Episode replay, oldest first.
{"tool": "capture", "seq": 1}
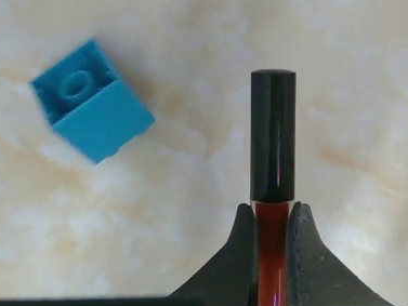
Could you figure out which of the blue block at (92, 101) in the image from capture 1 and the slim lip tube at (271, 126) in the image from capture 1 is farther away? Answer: The blue block.
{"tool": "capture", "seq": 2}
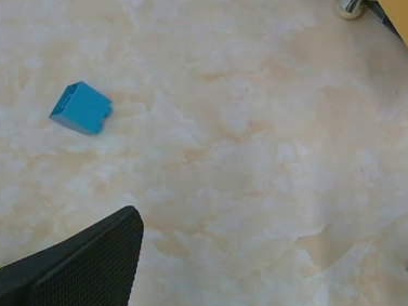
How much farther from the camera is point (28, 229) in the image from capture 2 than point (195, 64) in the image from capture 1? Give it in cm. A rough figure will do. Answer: 16 centimeters.
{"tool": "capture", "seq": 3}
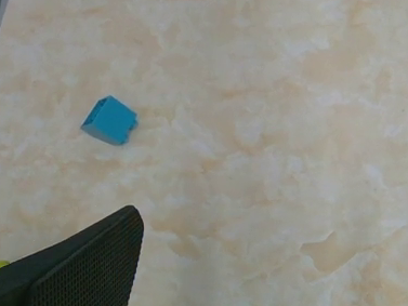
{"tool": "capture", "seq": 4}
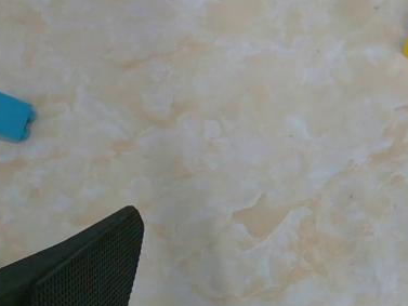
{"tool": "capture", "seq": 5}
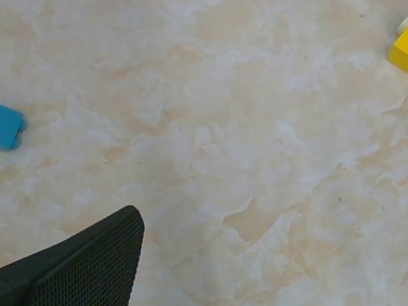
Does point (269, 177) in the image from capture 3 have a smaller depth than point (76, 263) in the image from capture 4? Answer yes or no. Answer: No.
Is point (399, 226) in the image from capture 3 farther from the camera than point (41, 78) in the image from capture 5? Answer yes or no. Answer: No.
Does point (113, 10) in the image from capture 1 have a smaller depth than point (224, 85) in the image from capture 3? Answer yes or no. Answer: Yes.
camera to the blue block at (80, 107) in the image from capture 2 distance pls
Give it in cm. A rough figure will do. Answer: 38 centimeters.
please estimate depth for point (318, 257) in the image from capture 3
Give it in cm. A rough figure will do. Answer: 35 centimeters.
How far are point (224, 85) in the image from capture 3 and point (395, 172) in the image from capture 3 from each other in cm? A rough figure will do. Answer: 17 centimeters.
